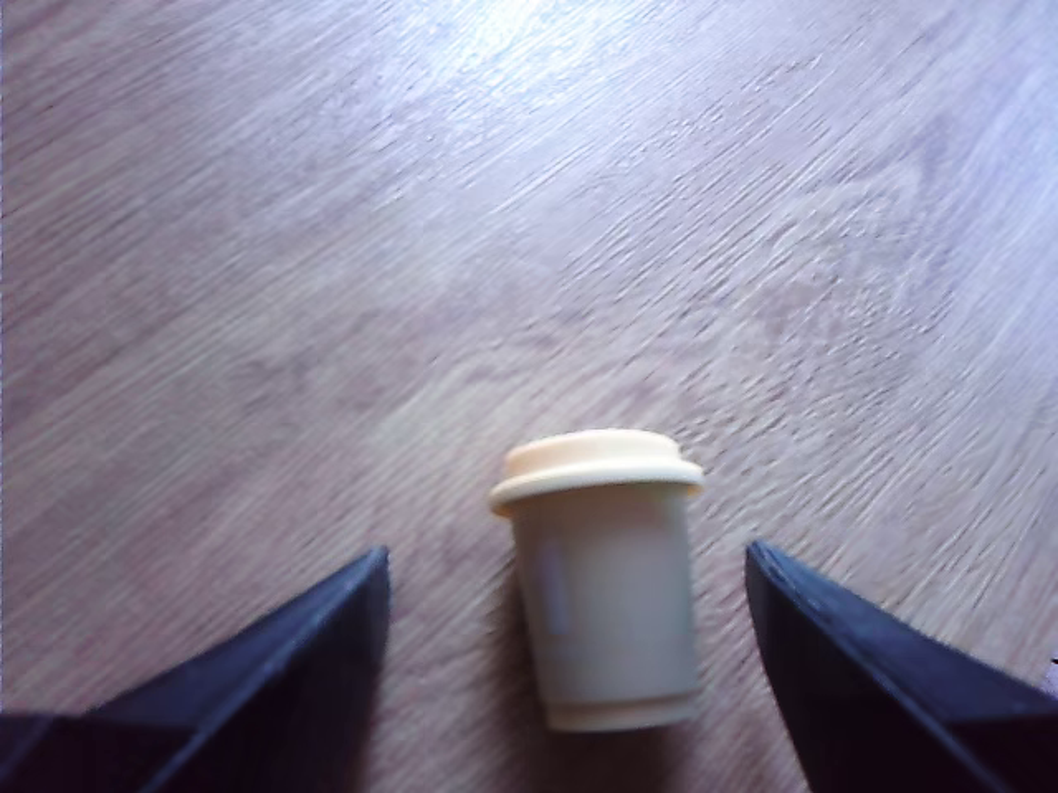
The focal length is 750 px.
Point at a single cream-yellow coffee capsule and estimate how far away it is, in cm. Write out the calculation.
Location: (604, 579)
Endpoints: (596, 430), (596, 731)
Size in the image = 731 - 430 = 301 px
Physical size ≈ 4.5 cm
Distance = focal length * physical size / size in the image = 750 * 4.5 / 301 = 11.2 cm
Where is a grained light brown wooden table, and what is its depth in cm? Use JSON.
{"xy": [333, 248], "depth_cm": 17.2}
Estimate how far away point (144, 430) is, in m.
0.145
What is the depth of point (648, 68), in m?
0.219
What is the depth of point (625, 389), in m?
0.164
